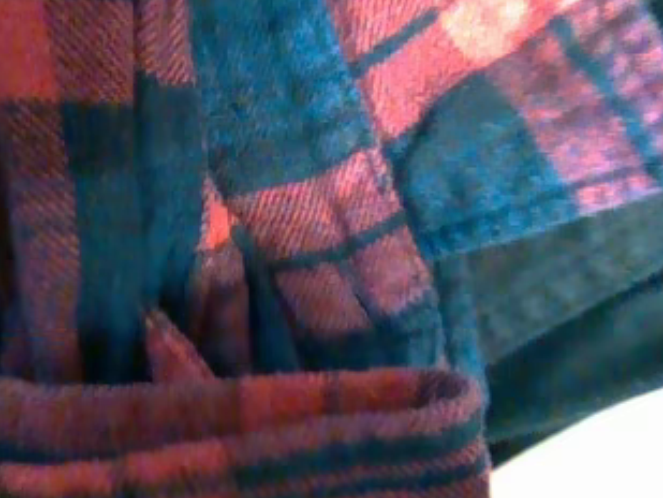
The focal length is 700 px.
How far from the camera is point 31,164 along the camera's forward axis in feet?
0.298

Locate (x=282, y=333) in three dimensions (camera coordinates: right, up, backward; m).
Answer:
(-0.009, -0.014, -0.118)

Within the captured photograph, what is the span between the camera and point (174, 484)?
0.087 meters

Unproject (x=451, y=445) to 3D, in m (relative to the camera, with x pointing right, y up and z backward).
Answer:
(0.015, -0.026, -0.094)

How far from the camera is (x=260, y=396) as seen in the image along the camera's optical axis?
92mm

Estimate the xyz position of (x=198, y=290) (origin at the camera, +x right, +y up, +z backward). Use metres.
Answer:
(-0.022, -0.007, -0.110)

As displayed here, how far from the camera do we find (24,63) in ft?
0.293

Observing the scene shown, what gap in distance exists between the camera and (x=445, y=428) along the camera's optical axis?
94 mm

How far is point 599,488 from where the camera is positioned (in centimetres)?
25.3

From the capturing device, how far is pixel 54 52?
9.0 cm

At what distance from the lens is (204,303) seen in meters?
0.111

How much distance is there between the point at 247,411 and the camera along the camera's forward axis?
3.58 inches
